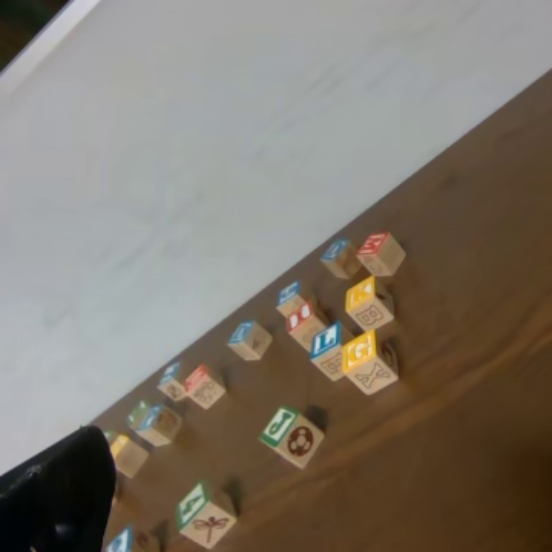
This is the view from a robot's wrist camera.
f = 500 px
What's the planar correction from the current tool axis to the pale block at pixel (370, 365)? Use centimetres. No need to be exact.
2 cm to the right / 14 cm down

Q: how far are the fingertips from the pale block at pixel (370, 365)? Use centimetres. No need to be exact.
26 cm

